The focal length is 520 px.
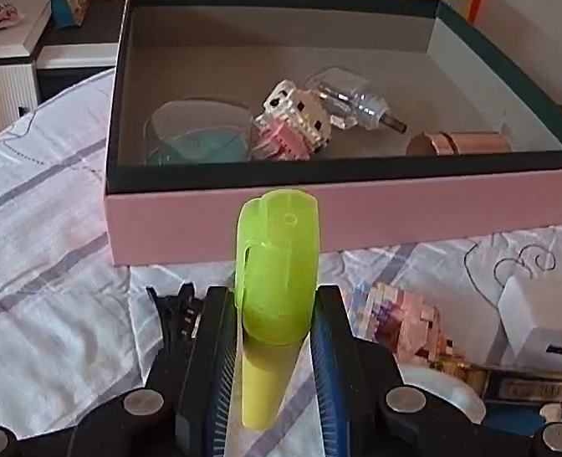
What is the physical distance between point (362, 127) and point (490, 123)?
0.116 meters

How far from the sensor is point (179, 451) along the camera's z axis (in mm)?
74

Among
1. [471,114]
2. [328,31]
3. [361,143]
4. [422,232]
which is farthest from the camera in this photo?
[328,31]

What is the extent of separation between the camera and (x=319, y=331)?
0.351 ft

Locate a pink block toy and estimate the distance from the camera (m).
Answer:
[401, 317], 0.222 m

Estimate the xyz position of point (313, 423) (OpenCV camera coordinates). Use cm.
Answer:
(1.3, 8.0, 20.0)

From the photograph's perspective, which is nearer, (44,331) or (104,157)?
(44,331)

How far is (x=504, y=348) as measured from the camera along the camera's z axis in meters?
0.236

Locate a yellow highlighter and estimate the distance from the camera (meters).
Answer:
(273, 279), 0.110 meters

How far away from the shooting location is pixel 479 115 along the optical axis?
386 mm

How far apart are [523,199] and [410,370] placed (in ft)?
0.511

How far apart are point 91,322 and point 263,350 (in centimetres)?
12.7

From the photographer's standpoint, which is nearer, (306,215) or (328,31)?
(306,215)

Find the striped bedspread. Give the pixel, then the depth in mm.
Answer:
(11, 313), 213 mm

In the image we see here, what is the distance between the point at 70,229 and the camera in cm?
25.5

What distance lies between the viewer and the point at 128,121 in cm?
29.5

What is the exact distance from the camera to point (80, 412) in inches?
7.35

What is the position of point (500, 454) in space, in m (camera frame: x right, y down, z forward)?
(0.035, 0.038, 0.073)

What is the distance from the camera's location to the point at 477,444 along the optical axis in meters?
0.069

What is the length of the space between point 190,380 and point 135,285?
0.163m

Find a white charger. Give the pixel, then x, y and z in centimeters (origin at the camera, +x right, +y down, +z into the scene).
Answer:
(543, 321), at (11.8, 4.5, 21.0)
